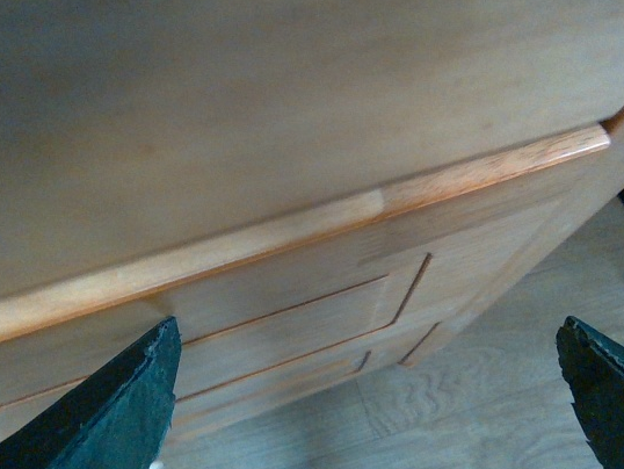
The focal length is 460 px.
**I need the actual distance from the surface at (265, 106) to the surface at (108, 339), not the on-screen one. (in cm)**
Estimated: 6.7 centimeters.

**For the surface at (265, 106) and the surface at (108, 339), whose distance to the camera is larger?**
It's the surface at (108, 339).

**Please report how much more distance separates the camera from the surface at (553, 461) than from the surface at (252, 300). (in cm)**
That's about 32.4 centimeters.

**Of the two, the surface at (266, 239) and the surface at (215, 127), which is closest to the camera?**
The surface at (215, 127), by the look of it.

